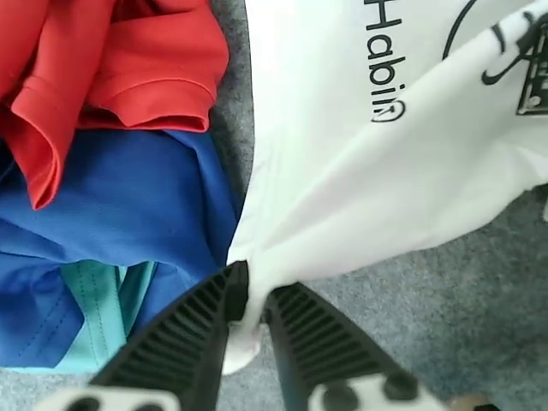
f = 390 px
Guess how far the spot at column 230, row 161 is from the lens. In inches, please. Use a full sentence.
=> Looking through the camera, the spot at column 230, row 161 is about 9.4 in away.
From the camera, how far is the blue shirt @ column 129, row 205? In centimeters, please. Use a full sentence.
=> The range from the camera to the blue shirt @ column 129, row 205 is 17.2 cm.
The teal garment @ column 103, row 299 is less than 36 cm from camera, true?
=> yes
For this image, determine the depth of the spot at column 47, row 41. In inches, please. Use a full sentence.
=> From the viewpoint of this photo, the spot at column 47, row 41 is 6.2 in away.
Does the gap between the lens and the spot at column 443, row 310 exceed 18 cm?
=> yes
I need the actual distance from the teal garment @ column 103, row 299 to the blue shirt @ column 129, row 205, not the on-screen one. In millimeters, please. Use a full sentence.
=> Measured point to point, the teal garment @ column 103, row 299 and the blue shirt @ column 129, row 205 are 62 mm apart.
